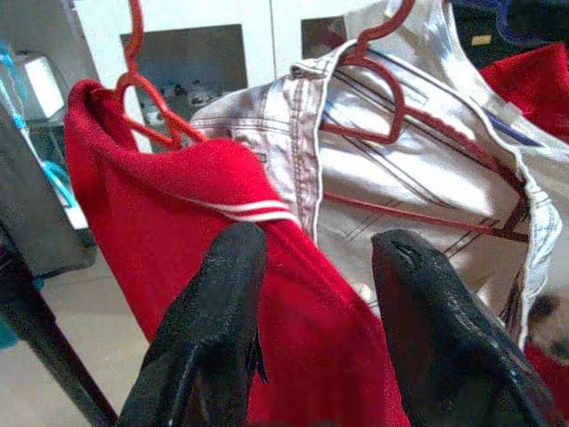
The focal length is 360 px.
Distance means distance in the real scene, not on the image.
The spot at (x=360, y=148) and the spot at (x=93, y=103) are 19.6 centimeters apart.
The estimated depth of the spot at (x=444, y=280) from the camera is 6.9 centimeters.
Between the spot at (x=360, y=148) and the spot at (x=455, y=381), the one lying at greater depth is the spot at (x=360, y=148).
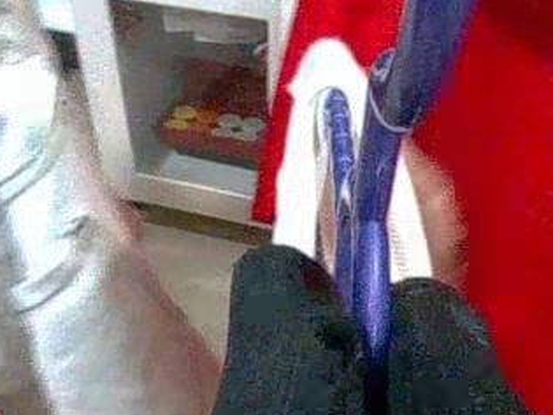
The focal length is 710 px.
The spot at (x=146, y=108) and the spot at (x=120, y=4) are 17.3 centimeters apart.
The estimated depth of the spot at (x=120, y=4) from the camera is 99.6 centimeters.
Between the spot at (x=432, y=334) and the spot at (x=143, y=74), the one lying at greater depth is the spot at (x=143, y=74).
